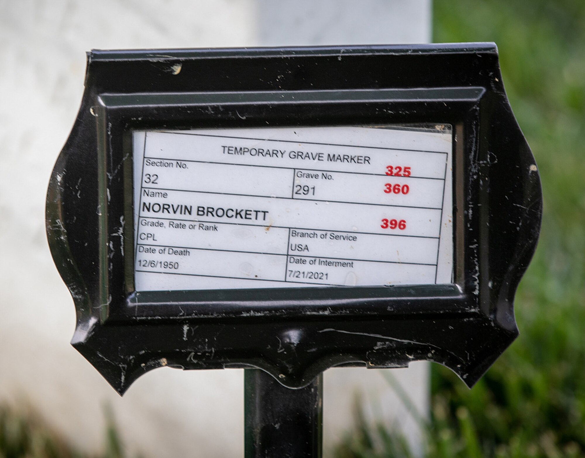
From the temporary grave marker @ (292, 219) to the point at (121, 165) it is 5 cm.
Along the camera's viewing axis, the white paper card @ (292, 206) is 26 cm out.
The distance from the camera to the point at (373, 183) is 26 cm.
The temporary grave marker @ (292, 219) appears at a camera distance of 26 cm.
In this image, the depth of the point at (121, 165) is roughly 25 cm.
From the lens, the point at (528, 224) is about 26 cm away.
